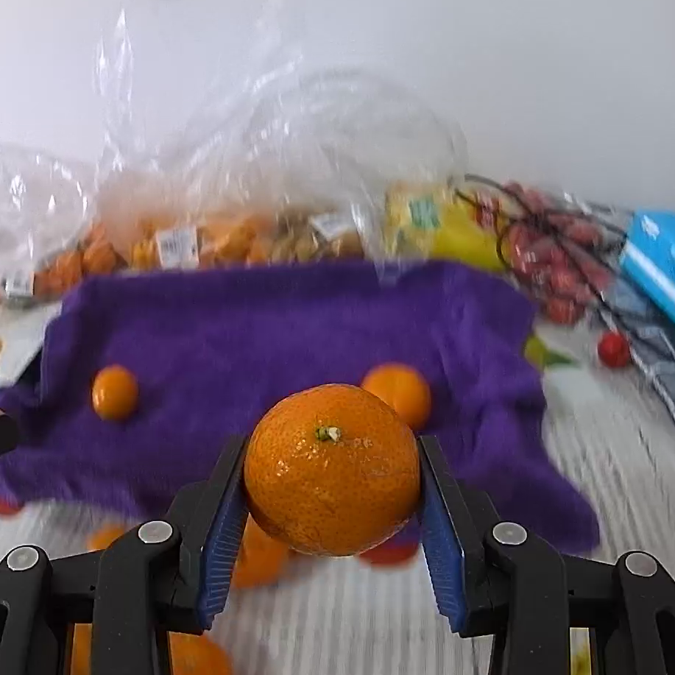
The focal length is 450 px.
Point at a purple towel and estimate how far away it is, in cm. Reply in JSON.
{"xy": [215, 344], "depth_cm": 34.4}
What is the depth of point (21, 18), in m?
0.376
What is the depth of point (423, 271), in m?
0.347
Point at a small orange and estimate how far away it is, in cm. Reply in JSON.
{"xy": [395, 383], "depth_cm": 24.9}
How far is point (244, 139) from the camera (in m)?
0.332
